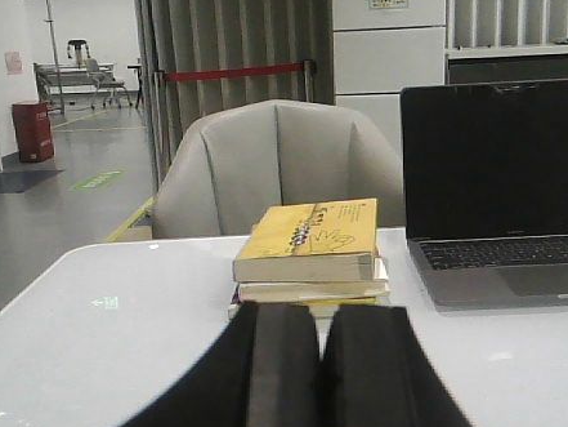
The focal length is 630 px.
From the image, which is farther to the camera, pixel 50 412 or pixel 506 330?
pixel 506 330

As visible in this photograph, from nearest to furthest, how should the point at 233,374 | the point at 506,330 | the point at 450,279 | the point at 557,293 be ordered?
1. the point at 233,374
2. the point at 506,330
3. the point at 557,293
4. the point at 450,279

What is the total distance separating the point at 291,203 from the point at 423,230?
1.410 feet

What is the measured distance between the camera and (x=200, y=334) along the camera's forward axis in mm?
638

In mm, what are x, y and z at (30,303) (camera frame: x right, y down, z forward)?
(-290, 103, 753)

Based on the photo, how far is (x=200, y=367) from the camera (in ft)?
0.311

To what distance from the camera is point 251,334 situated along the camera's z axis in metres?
0.107

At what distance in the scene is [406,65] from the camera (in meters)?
3.157

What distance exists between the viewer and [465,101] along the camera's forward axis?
814mm

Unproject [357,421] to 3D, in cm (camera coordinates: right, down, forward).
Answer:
(0.9, 2.7, 8.1)

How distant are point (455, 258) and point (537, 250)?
4.13 inches

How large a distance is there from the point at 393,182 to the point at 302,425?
104.5cm

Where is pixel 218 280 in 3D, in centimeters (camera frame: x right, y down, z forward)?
(-7.9, 8.1, 77.6)

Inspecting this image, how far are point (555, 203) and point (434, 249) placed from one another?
0.183 m

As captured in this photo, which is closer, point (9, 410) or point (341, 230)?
point (9, 410)

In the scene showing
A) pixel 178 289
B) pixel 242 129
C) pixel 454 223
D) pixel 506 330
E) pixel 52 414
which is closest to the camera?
pixel 52 414

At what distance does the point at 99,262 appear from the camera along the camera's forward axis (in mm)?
871

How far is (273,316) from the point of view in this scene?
0.375 feet

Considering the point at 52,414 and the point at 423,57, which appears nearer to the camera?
the point at 52,414

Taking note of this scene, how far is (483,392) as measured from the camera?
0.498m

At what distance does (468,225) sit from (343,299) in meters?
0.276

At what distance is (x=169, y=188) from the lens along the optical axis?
111.5cm

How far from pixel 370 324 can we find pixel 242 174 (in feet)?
3.585
